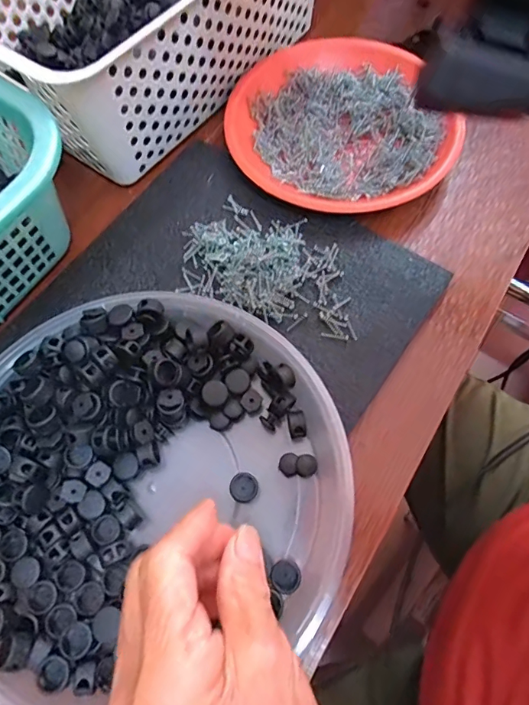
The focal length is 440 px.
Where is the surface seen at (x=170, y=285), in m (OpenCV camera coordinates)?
(-0.072, -0.051, 0.335)

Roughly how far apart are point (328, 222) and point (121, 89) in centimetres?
17.6

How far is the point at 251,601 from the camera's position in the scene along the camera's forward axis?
0.589ft

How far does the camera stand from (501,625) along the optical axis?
28.9 centimetres

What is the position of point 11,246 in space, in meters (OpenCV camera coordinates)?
(-0.167, -0.070, 0.291)

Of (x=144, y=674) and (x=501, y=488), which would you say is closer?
(x=144, y=674)

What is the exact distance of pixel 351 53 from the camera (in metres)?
0.409

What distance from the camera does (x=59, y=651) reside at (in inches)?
8.87

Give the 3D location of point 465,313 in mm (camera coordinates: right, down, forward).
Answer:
(153, -30, 336)

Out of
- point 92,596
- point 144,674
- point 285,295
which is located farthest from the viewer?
point 285,295

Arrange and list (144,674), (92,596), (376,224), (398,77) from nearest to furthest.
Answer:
(144,674) → (92,596) → (376,224) → (398,77)

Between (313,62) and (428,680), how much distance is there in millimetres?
525

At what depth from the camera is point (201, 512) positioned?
200 mm

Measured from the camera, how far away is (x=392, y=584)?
600 mm

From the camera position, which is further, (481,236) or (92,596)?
(481,236)

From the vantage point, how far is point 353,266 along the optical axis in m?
0.336

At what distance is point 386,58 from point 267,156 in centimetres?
14.7

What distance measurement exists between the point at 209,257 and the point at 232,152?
0.096m

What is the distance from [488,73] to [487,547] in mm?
327

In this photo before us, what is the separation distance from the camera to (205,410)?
0.932 feet

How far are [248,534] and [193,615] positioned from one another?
56 millimetres

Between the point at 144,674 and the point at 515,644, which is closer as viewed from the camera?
the point at 144,674

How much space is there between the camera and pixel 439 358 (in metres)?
0.321
